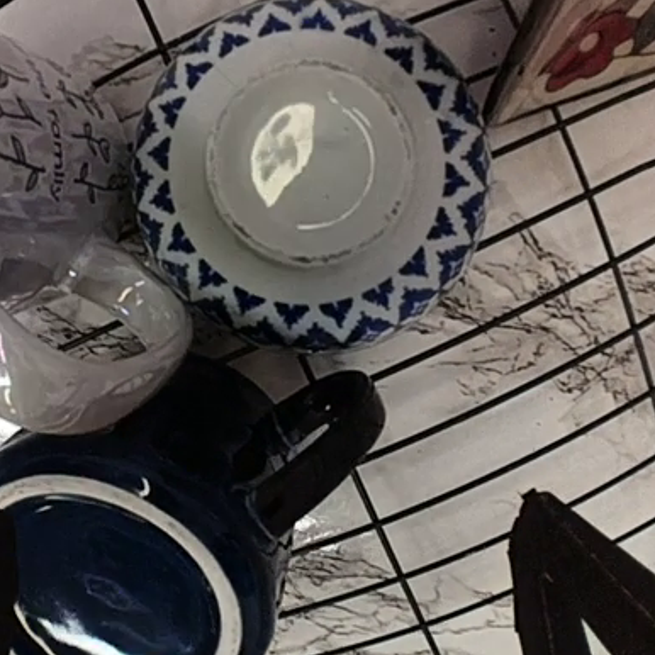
Moving the dark blue mug seen at (116, 560) away from the photo's centre by pulling: which side is the puller on, left or right?

left

Turned upside down by a half turn, would the image show the dark blue mug seen at (116, 560) in its right half?

yes

